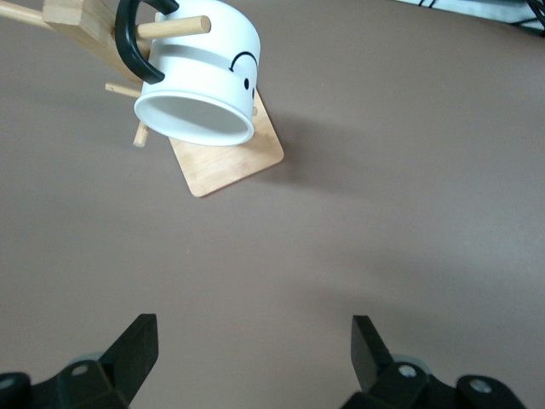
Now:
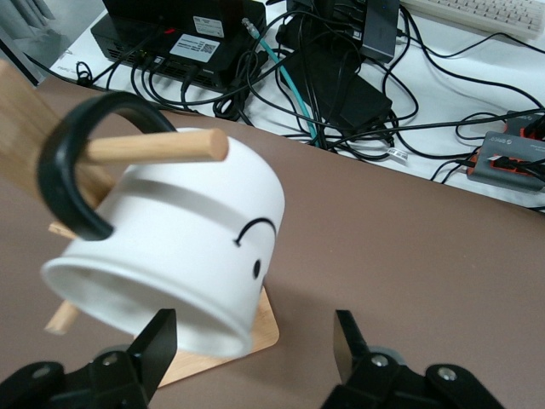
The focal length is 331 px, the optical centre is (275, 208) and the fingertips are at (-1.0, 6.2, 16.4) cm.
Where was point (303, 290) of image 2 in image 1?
[300, 118]
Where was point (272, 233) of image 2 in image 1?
[253, 61]
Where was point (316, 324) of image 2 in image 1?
[312, 143]
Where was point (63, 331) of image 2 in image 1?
[143, 144]
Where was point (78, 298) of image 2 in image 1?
[151, 121]
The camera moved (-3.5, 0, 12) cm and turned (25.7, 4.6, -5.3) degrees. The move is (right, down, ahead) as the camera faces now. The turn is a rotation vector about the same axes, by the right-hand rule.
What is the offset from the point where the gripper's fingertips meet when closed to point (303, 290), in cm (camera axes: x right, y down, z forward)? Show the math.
Match in image 1: (300, 118)
Lens distortion: small
With the camera's turn undone = (300, 118) rotated by (-25.7, -4.6, 5.3) degrees = (274, 271)
Parallax in x = 274 - 303 = -29 px
Pixels from centre = 274 - 275 = -1 px
Depth = (focal length · move right - pixels from centre · move ahead) / parallax = (331 · (-3.5) - (-1) · 12) / (-29) = (-1158.5 - (-12)) / (-29) = -1146.5 / (-29) = 39.5 cm
Right of the camera = (x - centre x) · depth / focal length = (303 - 275) · 39.5 / 331 = 3.3 cm
Down from the camera = (y - centre y) · depth / focal length = (290 - 208) · 39.5 / 331 = 9.8 cm
Offset = (right, down, depth) - fingertips = (3.3, 9.8, 39.5) - (-1.0, 6.2, 16.4) = (4.3, 3.6, 23.1) cm
Is that point where the fingertips would close? no
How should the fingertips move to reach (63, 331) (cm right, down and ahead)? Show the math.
Match in image 1: (143, 144)
Lens distortion: small
With the camera's turn undone = (143, 144) rotated by (-25.7, -4.6, 5.3) degrees = (109, 281)
Parallax in y = 281 - 331 = -50 px
Pixels from centre = 281 - 208 = 73 px
Depth = (focal length · move down - pixels from centre · move ahead) / parallax = (331 · 0 - 73 · 12) / (-50) = (0 - 876) / (-50) = -876 / (-50) = 17.5 cm
Right of the camera = (x - centre x) · depth / focal length = (63 - 275) · 17.5 / 331 = -11.2 cm
Down from the camera = (y - centre y) · depth / focal length = (331 - 208) · 17.5 / 331 = 6.5 cm
Offset = (right, down, depth) - fingertips = (-11.2, 6.5, 17.5) - (-1.0, 6.2, 16.4) = (-10.2, 0.3, 1.1) cm
Is that point where the fingertips would close? no
